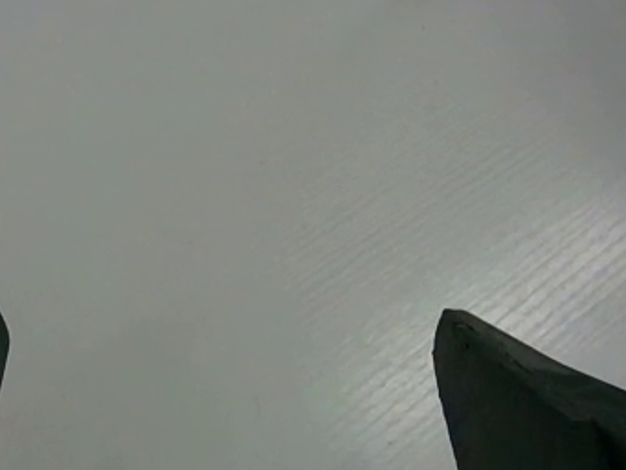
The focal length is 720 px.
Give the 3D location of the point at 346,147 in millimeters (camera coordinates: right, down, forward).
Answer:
(15, -43, 357)

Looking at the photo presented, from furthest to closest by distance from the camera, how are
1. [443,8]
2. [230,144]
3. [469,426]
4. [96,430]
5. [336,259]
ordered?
[443,8]
[230,144]
[336,259]
[96,430]
[469,426]

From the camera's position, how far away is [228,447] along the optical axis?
30.8 cm

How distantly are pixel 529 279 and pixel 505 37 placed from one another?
0.422 feet

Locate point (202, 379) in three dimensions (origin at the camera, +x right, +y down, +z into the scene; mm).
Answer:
(-50, 65, 318)

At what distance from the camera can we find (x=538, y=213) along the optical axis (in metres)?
0.343

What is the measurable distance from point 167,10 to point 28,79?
85 mm

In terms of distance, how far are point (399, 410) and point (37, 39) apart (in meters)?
0.272

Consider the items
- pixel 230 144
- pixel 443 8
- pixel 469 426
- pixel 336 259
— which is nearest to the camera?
pixel 469 426

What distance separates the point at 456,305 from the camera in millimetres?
328

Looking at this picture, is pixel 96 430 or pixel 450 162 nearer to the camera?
pixel 96 430

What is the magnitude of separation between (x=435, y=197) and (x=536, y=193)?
0.047m

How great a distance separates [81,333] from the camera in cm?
32.5

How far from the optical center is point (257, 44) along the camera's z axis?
37.8 cm

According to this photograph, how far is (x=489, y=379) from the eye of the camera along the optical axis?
0.121 metres

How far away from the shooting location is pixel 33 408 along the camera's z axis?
1.029ft

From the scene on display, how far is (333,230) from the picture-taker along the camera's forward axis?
0.342 metres

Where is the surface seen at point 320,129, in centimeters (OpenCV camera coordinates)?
(0.3, -5.2, 36.0)

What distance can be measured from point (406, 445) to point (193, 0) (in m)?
0.255

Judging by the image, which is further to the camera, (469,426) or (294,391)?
(294,391)

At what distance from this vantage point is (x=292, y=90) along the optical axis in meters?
0.368

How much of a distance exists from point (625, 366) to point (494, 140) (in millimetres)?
118

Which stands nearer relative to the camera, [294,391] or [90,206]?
[294,391]
